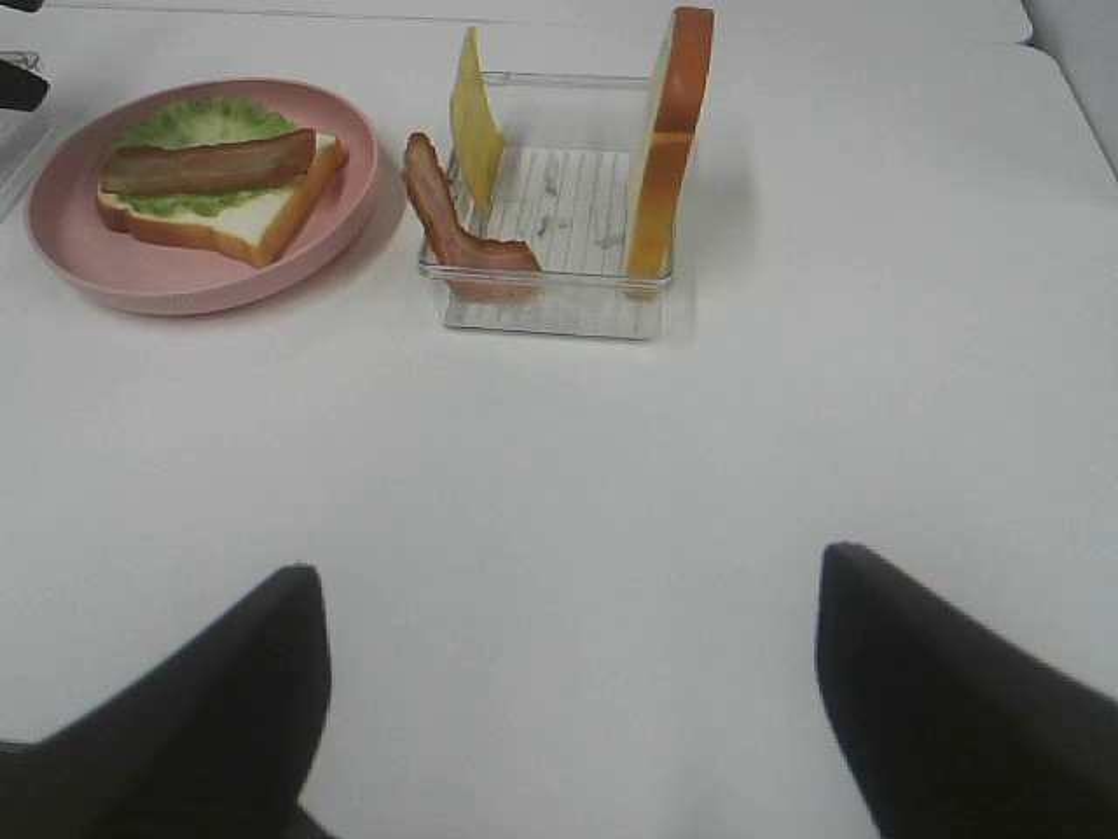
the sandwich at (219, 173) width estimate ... 13.4 centimeters.
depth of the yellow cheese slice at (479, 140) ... 53.6 centimeters.
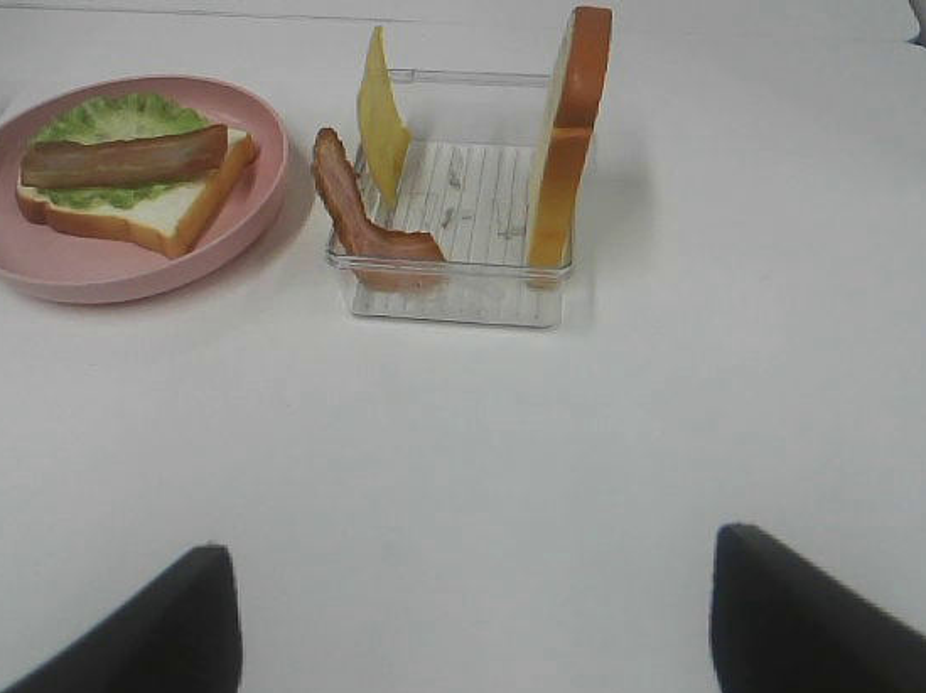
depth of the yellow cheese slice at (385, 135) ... 53.6 centimeters.
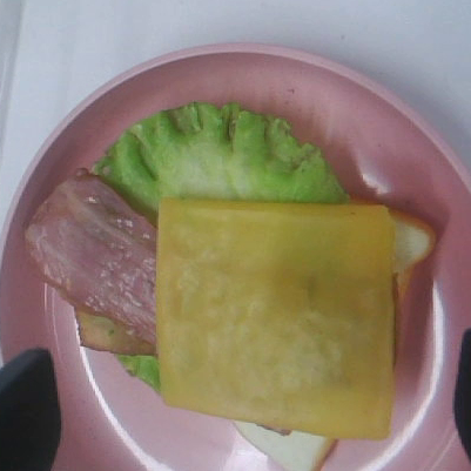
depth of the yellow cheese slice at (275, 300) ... 20.4 centimeters.
